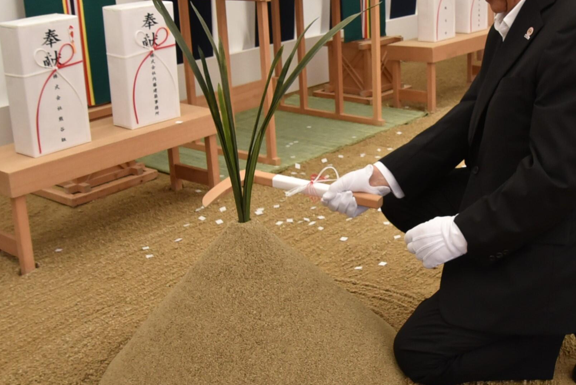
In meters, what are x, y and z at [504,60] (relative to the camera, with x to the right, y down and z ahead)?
(0.44, -0.27, 1.62)

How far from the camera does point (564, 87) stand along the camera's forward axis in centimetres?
147

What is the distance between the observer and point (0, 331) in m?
2.10

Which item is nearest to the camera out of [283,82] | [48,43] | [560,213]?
[560,213]

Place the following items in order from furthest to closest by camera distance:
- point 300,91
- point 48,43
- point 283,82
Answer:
point 300,91 > point 48,43 > point 283,82

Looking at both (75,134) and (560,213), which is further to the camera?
(75,134)

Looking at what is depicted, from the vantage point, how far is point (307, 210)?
2816 millimetres

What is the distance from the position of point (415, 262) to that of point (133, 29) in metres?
1.18

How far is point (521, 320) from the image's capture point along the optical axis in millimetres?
1578

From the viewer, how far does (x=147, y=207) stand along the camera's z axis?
9.58ft

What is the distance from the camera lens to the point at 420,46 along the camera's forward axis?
153 inches

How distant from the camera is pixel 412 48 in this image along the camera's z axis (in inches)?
154

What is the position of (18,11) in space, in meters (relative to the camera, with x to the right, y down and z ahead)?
(-1.05, -0.71, 3.27)

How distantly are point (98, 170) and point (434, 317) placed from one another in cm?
137

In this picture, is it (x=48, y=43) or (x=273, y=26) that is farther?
(x=273, y=26)

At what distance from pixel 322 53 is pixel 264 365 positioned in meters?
3.22

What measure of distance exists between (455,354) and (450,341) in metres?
0.03

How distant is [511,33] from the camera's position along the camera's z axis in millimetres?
1628

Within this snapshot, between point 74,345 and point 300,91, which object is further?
point 300,91

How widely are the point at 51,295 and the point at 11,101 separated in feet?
1.95

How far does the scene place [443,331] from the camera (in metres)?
1.65

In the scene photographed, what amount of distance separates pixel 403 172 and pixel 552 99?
0.45m

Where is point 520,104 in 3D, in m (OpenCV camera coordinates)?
(0.46, -0.17, 1.57)
